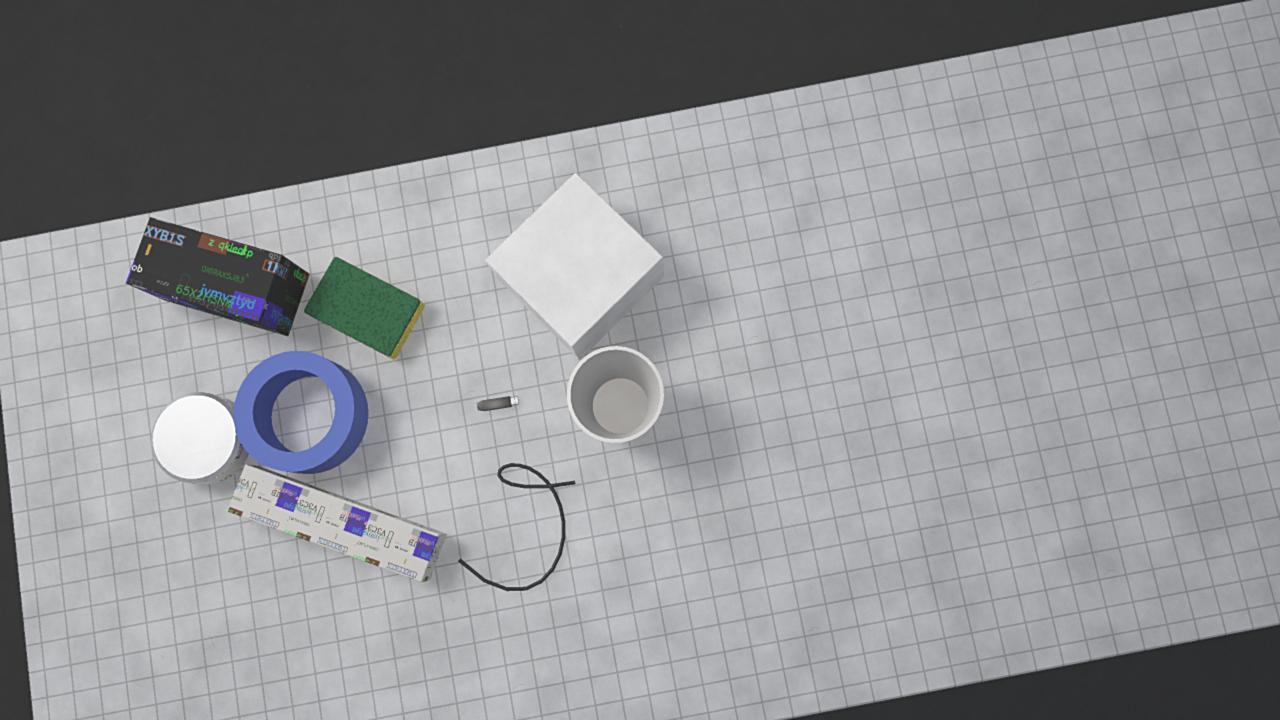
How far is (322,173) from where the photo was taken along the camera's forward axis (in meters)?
1.776

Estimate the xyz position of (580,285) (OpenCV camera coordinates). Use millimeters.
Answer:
(-53, -66, 973)

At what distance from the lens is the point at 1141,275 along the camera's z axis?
3.420 ft

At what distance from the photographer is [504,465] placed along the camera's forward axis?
103.0 centimetres

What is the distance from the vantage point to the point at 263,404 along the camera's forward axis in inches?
40.31

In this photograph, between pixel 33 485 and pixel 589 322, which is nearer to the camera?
pixel 589 322

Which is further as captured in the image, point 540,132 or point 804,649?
point 540,132

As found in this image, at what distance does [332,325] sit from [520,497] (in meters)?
0.241

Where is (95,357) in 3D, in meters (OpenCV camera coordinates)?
(-0.529, -0.002, 1.061)

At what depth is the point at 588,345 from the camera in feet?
3.357

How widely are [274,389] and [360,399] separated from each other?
0.085m

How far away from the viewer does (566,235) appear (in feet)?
3.216

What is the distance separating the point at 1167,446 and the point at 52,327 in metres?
1.073

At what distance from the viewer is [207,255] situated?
992 mm

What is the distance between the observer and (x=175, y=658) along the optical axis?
40.02 inches

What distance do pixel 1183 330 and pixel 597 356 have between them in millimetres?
558

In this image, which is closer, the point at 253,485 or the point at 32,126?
the point at 253,485
